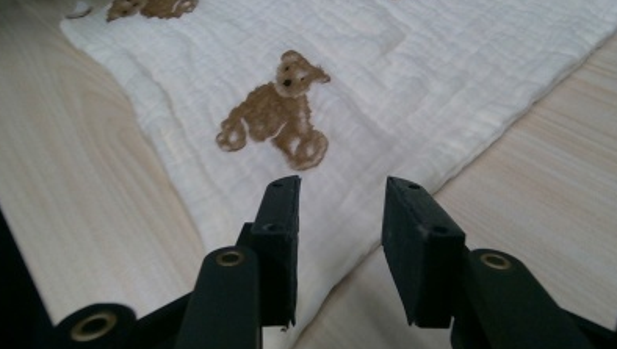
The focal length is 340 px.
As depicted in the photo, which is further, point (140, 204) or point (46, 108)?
point (46, 108)

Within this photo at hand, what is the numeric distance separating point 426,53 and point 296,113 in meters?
0.084

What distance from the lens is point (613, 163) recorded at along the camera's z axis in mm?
147

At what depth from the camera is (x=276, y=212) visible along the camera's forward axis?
3.21 inches

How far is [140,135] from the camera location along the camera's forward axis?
19.3 cm

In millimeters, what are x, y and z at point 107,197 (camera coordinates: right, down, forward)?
(-102, 12, 172)

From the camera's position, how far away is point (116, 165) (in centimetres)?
18.3

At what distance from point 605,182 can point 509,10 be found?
12.4 centimetres

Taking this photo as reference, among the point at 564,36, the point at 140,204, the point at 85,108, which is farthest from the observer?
the point at 85,108

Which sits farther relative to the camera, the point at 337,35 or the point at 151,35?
the point at 151,35

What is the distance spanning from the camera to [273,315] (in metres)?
0.076

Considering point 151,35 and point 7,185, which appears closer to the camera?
point 7,185

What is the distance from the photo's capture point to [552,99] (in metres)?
0.169

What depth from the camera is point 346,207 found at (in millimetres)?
152

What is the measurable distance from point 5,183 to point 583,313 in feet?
0.908

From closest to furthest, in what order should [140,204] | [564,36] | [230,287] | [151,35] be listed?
[230,287] < [140,204] < [564,36] < [151,35]

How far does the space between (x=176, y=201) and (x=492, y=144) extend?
0.153m

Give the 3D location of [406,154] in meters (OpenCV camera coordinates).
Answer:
(0.047, -0.010, 0.163)

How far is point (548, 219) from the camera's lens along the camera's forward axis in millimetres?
137

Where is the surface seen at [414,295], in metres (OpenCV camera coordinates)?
(0.024, 0.027, 0.076)

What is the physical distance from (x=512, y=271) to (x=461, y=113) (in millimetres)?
124

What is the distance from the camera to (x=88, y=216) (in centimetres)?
16.7

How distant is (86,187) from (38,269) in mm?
44
